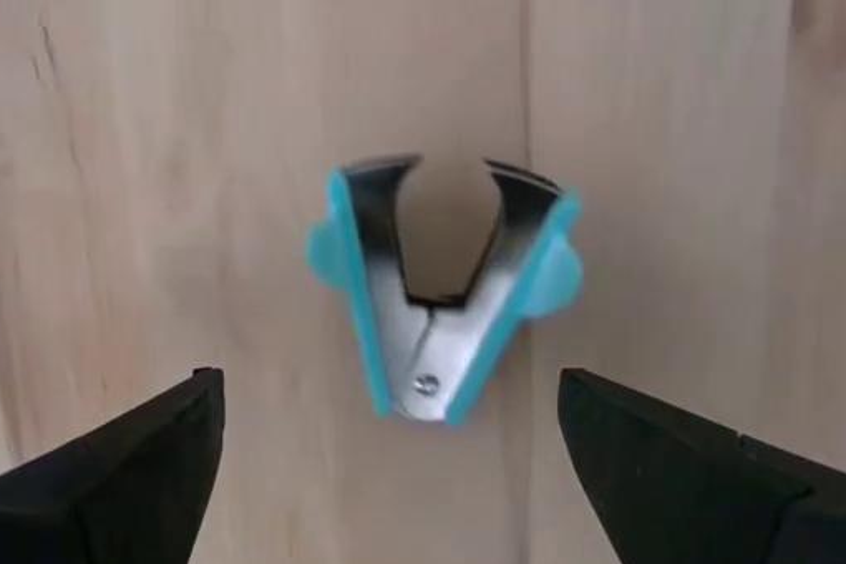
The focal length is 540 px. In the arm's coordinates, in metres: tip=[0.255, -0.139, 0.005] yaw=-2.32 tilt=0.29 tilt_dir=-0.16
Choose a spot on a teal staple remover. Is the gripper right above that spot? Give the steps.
Teal staple remover: at (435, 340)
Going straight down, the gripper lands at: (400, 392)
Offset right in the image: about 0.008 m
Offset up in the image: about 0.012 m
Image right, in the arm's axes = (cos(yaw), sin(yaw)) = (cos(-2.32), sin(-2.32)) = (-0.681, -0.732)
Image up, in the arm's axes = (-sin(yaw), cos(yaw)) = (0.732, -0.681)
Move = offset right * image right + offset up * image up = 0.008 * (-0.681, -0.732) + 0.012 * (0.732, -0.681) = (0.003, -0.014) m
Goal = tip + move = (0.255, -0.139) + (0.003, -0.014) = (0.258, -0.153) m
Length of the move = sqrt(0.003^2 + (-0.014)^2) = 0.014 m
Lined up (within 0.02 m)? 0.014 < 0.02, so yes
